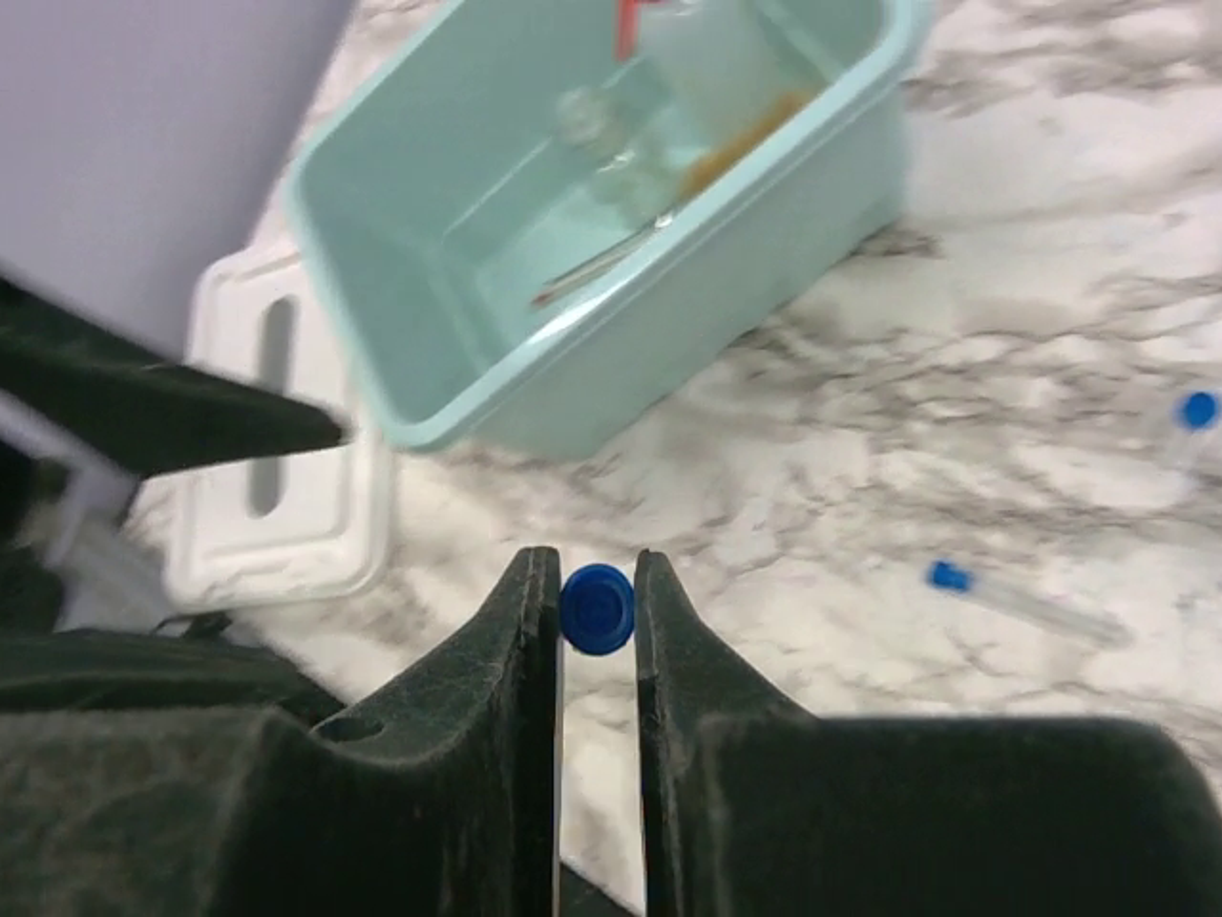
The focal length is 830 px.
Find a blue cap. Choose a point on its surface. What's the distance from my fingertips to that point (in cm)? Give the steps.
Where the fingertips would meet: pixel (601, 569), depth ≈ 14.9 cm
Blue cap: pixel (596, 608), depth ≈ 12.9 cm
Ahead = object depth − fingertip depth = 12.9 − 14.9 = -2.0 cm
Right of the fingertips ≈ 0.0 cm
Down from the fingertips ≈ 0.4 cm
Straight-line distance = √(ahead² + right² + down²) = √((-2.0)² + 0.0² + 0.4²) = 2.0 cm
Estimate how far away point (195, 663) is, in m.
0.174
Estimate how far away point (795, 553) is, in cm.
43.0
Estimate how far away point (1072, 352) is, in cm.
39.1
